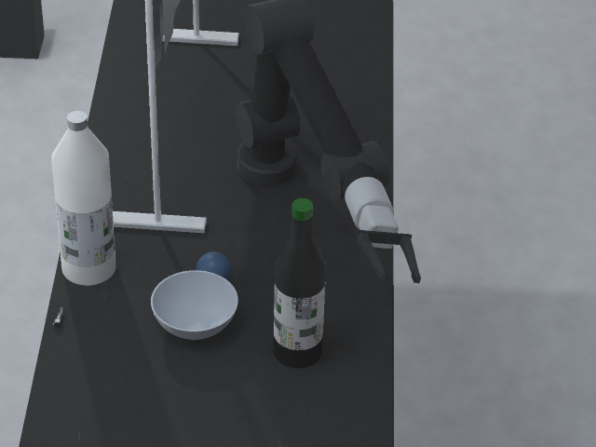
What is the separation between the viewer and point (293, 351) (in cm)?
262.0

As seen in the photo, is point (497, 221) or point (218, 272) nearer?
point (218, 272)

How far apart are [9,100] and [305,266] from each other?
6.790ft

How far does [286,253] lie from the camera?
99.16 inches

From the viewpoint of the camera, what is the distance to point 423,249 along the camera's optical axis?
401.9 cm

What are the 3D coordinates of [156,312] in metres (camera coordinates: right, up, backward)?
(-0.220, -0.139, -2.683)

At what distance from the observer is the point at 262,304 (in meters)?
2.75

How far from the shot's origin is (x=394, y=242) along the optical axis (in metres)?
2.64

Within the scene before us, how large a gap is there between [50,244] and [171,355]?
1405 mm

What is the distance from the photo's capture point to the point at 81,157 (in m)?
2.61

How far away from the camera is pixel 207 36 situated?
3266mm

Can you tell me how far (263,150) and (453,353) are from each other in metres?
1.01

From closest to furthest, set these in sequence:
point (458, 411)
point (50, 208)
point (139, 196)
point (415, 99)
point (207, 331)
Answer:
point (207, 331)
point (139, 196)
point (458, 411)
point (50, 208)
point (415, 99)

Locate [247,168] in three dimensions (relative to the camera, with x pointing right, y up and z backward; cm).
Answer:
(-8.7, 9.5, -294.9)

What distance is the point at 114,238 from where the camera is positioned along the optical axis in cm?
276.0

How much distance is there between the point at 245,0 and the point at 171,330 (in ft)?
3.15

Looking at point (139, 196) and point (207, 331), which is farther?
point (139, 196)

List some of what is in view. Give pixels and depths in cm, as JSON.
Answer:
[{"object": "bottle", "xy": [299, 293], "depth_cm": 253.8}, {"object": "ball", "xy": [215, 264], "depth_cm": 273.6}]
